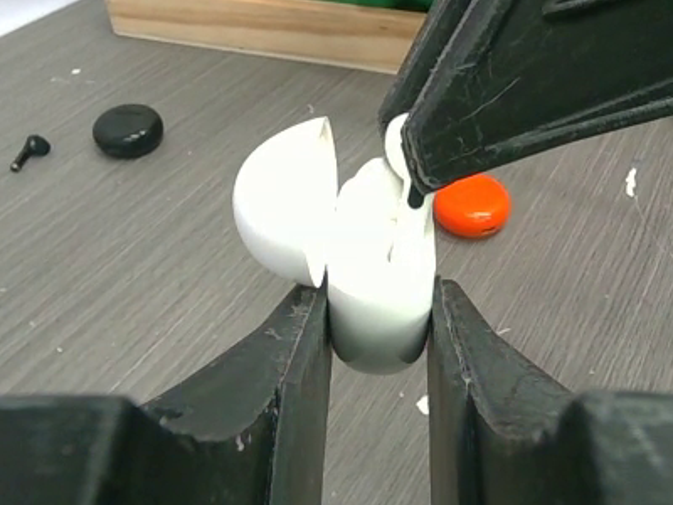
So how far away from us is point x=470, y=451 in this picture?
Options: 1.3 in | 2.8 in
2.8 in

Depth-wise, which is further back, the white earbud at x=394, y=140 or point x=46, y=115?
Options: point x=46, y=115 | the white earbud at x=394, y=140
point x=46, y=115

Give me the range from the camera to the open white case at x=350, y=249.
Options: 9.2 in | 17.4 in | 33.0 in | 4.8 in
4.8 in

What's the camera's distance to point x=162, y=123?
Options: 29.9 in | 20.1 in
20.1 in

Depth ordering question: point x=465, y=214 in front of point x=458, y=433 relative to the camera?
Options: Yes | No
No

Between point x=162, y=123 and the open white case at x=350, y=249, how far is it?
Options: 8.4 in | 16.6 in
16.6 in

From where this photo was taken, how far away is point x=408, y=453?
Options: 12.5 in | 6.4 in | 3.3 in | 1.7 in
12.5 in

